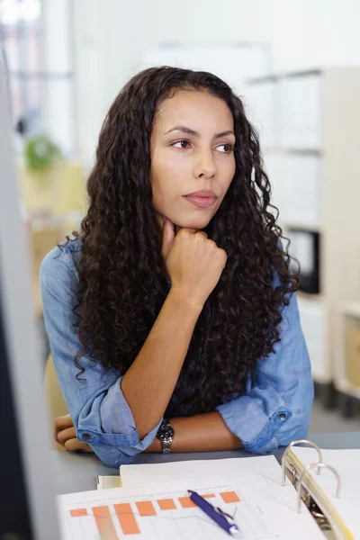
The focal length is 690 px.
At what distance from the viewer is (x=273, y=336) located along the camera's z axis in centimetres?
132

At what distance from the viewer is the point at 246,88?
4.55 meters

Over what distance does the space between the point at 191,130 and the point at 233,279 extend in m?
0.31

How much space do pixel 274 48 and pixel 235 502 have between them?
443 cm

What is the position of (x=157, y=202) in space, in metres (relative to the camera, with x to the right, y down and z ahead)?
(-0.04, -0.12, 1.29)

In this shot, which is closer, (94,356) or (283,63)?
(94,356)

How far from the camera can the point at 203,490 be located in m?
0.92

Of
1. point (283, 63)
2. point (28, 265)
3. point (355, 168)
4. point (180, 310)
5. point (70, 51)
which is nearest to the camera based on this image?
point (28, 265)

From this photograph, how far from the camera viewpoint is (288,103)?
3.90 meters

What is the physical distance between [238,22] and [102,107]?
154cm

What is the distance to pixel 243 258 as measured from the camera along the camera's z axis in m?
1.37

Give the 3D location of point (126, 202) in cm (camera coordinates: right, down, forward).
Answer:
(-10, -13, 130)

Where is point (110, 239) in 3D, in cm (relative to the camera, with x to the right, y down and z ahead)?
(-13, -6, 129)

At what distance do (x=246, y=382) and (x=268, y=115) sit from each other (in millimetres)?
3070

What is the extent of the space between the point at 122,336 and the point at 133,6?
16.7 ft

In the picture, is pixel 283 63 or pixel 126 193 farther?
pixel 283 63

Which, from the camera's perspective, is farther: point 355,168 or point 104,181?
point 355,168

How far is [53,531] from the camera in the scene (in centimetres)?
45

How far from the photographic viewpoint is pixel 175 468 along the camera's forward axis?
1.06m

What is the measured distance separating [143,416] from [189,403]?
7.8 inches

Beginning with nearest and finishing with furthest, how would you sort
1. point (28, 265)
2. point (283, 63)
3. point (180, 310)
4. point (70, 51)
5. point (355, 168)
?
point (28, 265)
point (180, 310)
point (355, 168)
point (283, 63)
point (70, 51)

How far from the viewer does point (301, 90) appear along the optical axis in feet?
12.3

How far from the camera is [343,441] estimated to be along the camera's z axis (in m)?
1.20
